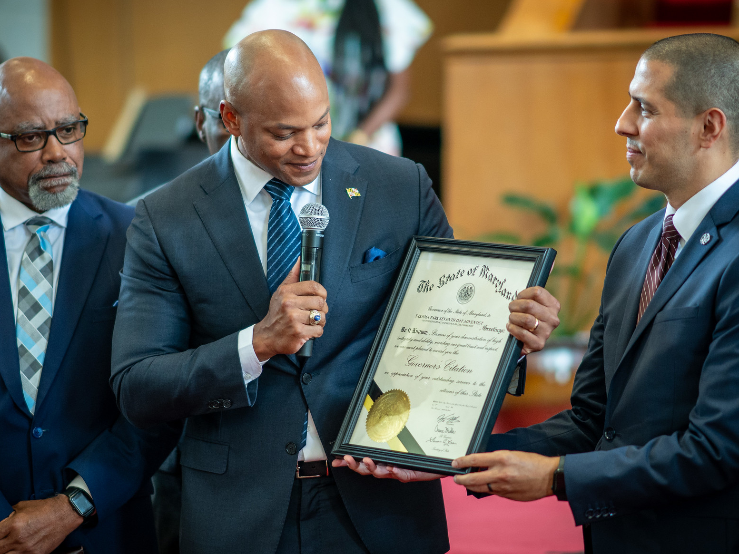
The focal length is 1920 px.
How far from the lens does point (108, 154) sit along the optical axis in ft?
50.6

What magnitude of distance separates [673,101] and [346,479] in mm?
946

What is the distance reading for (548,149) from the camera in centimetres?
855

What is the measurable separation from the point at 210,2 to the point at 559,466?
47.4 feet

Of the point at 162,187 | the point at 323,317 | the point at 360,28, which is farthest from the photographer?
the point at 360,28

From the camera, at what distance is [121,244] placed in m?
4.37

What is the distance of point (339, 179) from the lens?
12.7 ft

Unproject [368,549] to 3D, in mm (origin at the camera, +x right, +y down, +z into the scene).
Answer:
(-3, 519, 3666)

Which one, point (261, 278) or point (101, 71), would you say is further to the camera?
point (101, 71)

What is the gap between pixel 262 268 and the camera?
372 cm

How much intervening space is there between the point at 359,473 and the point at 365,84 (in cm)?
948

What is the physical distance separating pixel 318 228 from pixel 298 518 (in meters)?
0.59

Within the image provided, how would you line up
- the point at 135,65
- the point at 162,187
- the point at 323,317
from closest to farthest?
the point at 323,317
the point at 162,187
the point at 135,65

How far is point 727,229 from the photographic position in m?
3.44

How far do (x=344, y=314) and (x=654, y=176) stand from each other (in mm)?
646

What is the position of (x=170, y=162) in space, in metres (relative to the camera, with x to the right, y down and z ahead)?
(-1.08, -0.62, 10.39)

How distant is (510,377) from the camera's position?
3536 millimetres

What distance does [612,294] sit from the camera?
12.8 feet

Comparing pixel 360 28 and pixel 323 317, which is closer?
pixel 323 317

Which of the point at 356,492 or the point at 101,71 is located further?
the point at 101,71

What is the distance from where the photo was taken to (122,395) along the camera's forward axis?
12.1 ft

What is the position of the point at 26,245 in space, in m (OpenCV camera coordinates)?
(-0.77, -0.07, 4.29)

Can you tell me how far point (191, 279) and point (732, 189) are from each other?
104 centimetres
